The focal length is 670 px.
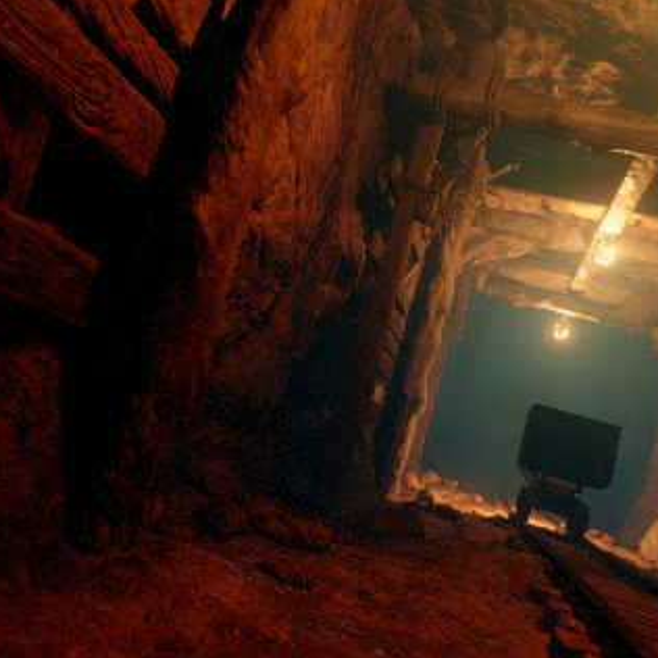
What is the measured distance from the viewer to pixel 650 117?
5.45m

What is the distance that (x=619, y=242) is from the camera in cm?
948

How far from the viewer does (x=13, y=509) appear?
2035mm

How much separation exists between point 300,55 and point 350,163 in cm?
349

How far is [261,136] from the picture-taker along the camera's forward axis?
2457mm

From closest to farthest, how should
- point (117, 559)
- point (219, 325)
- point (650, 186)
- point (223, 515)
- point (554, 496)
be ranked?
1. point (117, 559)
2. point (223, 515)
3. point (219, 325)
4. point (650, 186)
5. point (554, 496)

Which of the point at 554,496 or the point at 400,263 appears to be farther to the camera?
the point at 554,496

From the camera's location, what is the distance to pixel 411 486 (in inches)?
383

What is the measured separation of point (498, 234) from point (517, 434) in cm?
741

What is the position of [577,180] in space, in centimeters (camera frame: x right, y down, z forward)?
(306, -185, 782)

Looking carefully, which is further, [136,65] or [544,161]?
[544,161]

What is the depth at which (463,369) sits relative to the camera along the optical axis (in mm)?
18481

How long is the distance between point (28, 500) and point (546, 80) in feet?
20.3

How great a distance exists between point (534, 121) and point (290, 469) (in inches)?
166

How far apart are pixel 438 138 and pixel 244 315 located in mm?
2773

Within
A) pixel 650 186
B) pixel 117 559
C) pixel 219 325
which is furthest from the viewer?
pixel 650 186

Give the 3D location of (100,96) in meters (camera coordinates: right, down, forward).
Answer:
(-0.67, -0.70, 1.98)

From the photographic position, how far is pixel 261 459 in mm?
5147

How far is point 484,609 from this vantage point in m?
3.48

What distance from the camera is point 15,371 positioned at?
2.08m

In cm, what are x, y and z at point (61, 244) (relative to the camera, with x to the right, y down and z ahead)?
(-78, -26, 199)

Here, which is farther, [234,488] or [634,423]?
[634,423]

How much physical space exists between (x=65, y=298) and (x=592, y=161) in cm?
703
